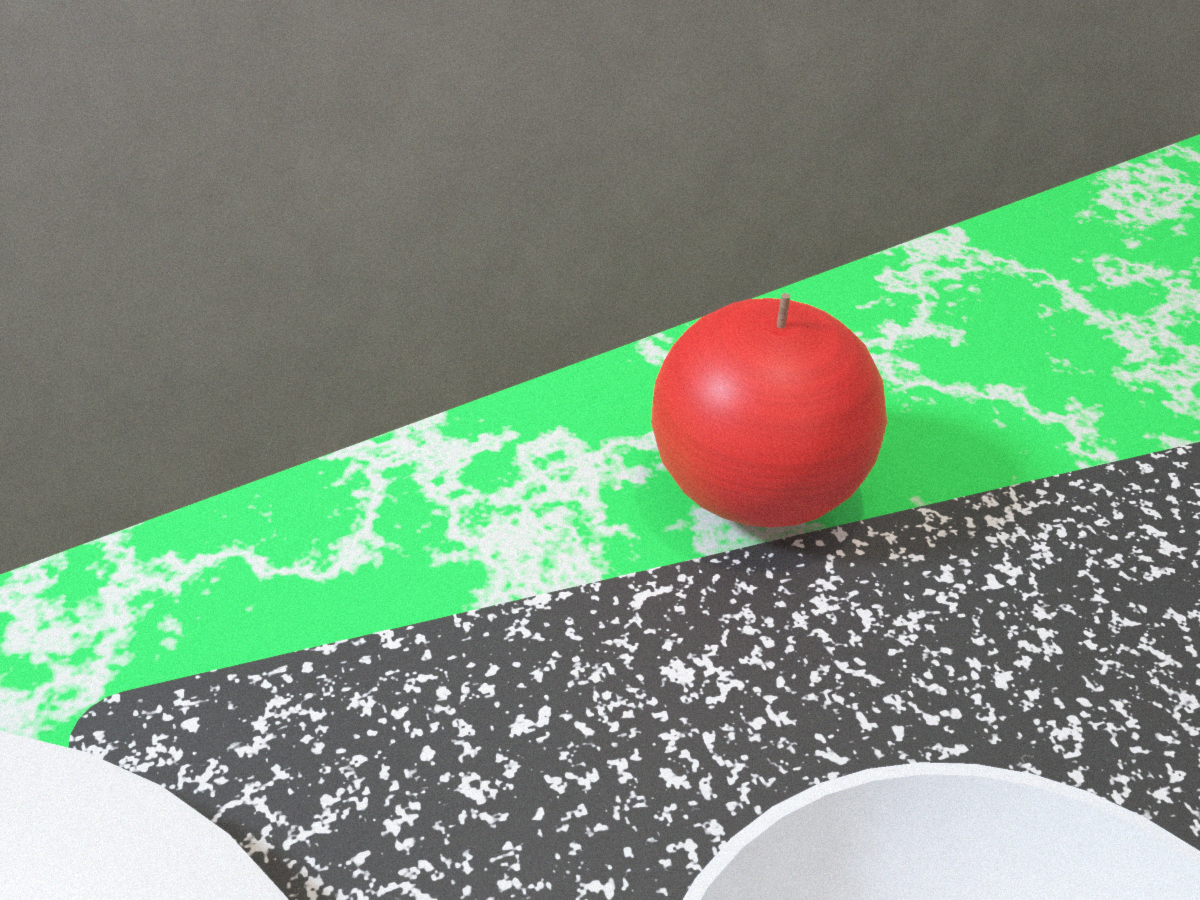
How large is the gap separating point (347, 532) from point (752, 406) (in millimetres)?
127

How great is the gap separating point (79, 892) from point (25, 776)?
3.2 centimetres

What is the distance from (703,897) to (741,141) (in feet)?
2.447

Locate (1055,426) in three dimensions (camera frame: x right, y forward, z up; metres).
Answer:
(0.153, 0.428, 0.008)

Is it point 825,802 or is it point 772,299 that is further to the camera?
point 772,299

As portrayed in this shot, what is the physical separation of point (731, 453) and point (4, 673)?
202 millimetres

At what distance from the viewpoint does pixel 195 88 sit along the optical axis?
677 mm

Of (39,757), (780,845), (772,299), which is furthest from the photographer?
(772,299)

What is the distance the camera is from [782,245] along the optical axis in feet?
3.342

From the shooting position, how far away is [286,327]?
79.9 centimetres

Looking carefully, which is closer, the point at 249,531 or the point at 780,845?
the point at 780,845

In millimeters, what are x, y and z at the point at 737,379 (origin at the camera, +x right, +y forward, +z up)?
(37, 347, 19)

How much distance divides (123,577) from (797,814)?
0.206 m

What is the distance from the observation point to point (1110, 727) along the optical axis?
335 millimetres

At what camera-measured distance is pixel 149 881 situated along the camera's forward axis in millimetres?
278

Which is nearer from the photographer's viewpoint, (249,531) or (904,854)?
(904,854)

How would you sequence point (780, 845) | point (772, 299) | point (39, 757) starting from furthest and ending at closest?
point (772, 299), point (39, 757), point (780, 845)

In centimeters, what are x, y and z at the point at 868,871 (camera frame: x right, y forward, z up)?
(5.8, 27.8, -9.2)

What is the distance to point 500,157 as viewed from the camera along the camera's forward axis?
32.05 inches

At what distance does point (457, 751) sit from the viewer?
32.3 cm

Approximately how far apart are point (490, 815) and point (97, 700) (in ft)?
0.359

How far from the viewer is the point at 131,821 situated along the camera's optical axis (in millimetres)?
286

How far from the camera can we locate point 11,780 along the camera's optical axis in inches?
11.56
